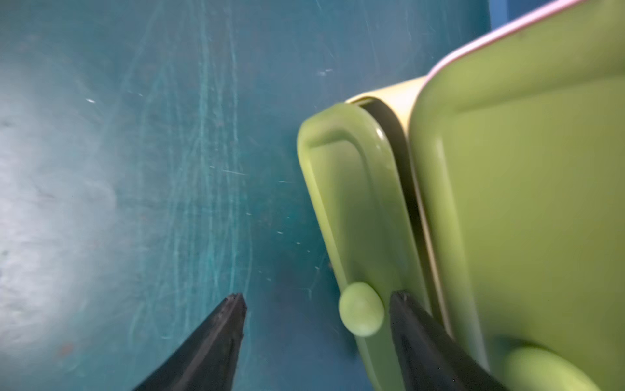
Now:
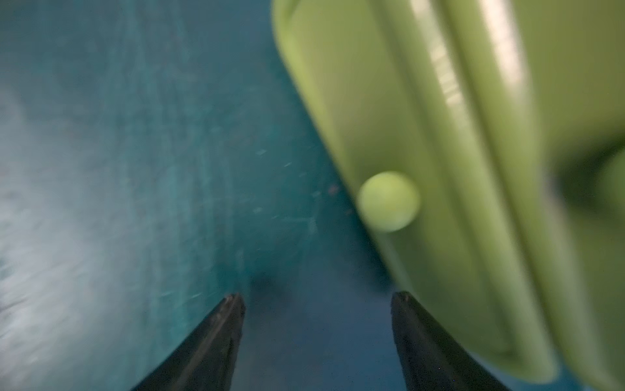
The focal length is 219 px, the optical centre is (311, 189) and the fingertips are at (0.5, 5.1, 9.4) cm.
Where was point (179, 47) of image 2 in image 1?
[232, 149]
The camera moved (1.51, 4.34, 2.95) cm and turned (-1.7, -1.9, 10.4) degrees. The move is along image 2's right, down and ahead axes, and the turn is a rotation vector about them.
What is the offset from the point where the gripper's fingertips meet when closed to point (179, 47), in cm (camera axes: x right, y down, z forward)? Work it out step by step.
In image 1: (232, 149)
Lens distortion: small
Corrected for the turn = (232, 149) rotated by (1.7, 1.9, -10.4) degrees = (233, 157)
Shift in y = 157 - 47 = 110 px
Pixels from centre = 157 - 189 = -32 px
Depth = (focal length * move down - pixels from centre * move ahead) / shift = (219 * 4.34 - (-32) * 2.95) / 110 = (950.46 - (-94.4)) / 110 = 1044.86 / 110 = 9.5 cm
Right of the camera: about -5.7 cm
Down from the camera: about -5.7 cm
From the fingertips = (right, down, depth) - fingertips = (-5.7, -5.7, 9.5) - (0.5, 5.1, 9.4) = (-6.2, -10.8, 0.1) cm
Would the fingertips close on that exact spot? no
